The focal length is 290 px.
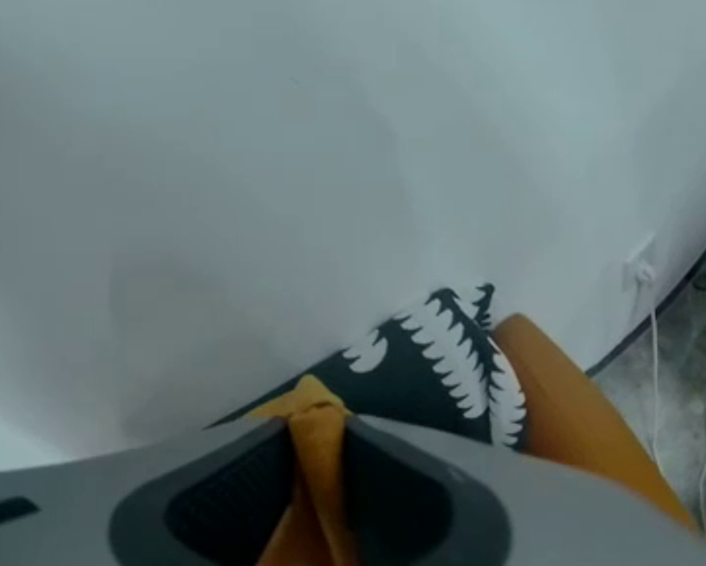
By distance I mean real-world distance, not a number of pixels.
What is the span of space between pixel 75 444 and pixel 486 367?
0.61 metres

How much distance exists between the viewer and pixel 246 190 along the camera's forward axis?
0.20 m

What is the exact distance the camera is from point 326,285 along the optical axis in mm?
271

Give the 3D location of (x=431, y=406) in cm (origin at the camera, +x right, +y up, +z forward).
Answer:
(8.0, -12.2, 27.9)

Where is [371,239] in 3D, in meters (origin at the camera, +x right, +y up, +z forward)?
(0.016, 0.038, 0.256)

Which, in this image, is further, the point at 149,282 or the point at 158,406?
the point at 158,406

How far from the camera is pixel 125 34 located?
12.1 centimetres

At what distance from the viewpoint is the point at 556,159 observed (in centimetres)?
25.8

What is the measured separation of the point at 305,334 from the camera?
0.30 meters

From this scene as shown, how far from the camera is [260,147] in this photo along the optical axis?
0.19 m

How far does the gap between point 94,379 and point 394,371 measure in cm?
34.5

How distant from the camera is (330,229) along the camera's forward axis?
24.1 centimetres

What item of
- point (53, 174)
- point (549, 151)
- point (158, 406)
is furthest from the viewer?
point (158, 406)

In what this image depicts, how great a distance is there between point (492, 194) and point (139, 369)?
409 mm

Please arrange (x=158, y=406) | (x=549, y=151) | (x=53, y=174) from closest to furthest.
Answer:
(x=53, y=174) → (x=549, y=151) → (x=158, y=406)

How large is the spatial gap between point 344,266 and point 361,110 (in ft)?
0.43

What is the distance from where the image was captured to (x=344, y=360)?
0.985 ft

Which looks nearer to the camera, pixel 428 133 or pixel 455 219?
pixel 428 133

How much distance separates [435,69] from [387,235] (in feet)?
0.46

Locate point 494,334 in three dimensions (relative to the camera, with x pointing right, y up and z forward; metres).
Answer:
(0.181, -0.066, 0.362)

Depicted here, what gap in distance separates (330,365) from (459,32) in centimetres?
32.1

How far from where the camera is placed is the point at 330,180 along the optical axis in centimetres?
21.8

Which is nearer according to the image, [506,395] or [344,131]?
[344,131]
